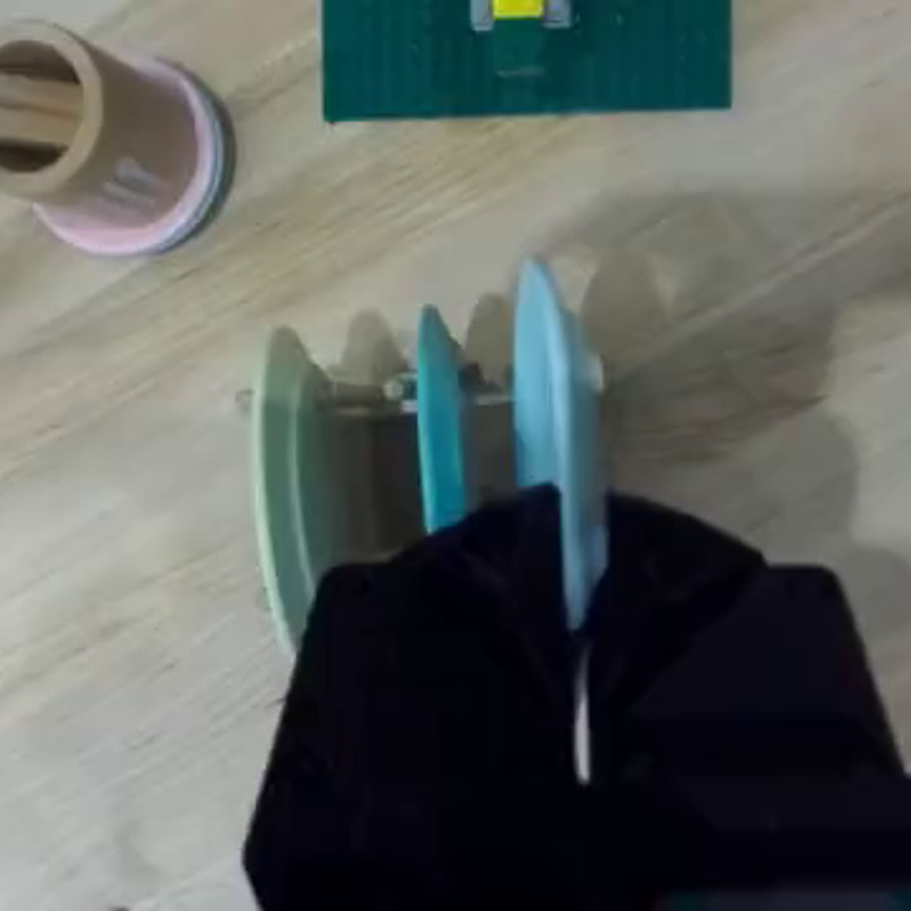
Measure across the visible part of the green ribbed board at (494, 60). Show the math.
True size ≈ 15.9 cm
Edges: (325, 60), (730, 60)
Apparent size = 730 - 325 = 405 px
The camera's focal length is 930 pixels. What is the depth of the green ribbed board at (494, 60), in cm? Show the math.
Depth = focal length * true size / apparent size = 930 * 15.9 / 405 = 36.5 cm
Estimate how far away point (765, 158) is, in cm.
35.6
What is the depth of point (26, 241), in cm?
38.3
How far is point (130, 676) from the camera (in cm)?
38.2
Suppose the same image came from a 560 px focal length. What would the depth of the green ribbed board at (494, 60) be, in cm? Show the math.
Depth = focal length * true size / apparent size = 560 * 15.9 / 405 = 22.0 cm
